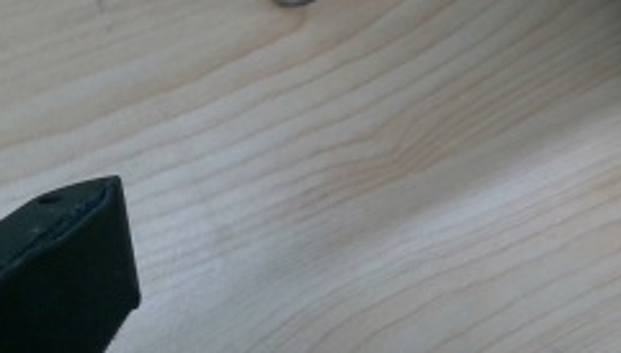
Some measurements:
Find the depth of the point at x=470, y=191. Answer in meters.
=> Looks like 0.168 m.
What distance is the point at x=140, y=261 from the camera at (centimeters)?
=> I'd estimate 16.2 cm.
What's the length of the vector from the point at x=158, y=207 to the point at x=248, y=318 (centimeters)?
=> Approximately 4.5 cm.
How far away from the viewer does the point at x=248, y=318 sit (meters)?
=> Somewhere near 0.153 m.
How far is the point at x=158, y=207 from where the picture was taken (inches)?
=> 6.8 in.
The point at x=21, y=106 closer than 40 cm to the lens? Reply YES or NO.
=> YES
